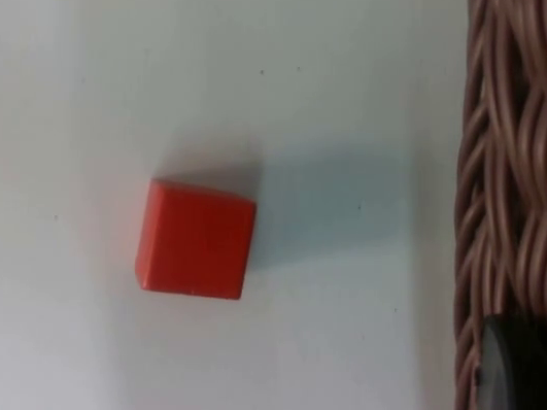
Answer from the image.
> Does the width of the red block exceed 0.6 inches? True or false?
true
